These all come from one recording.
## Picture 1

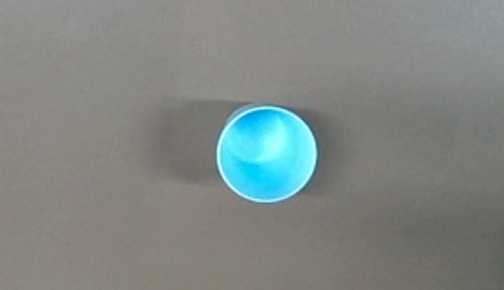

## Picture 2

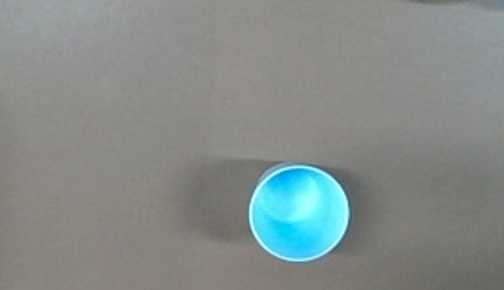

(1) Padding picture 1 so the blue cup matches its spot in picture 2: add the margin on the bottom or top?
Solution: top
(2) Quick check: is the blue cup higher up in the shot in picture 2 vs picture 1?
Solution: no
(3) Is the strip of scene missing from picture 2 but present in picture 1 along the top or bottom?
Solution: bottom
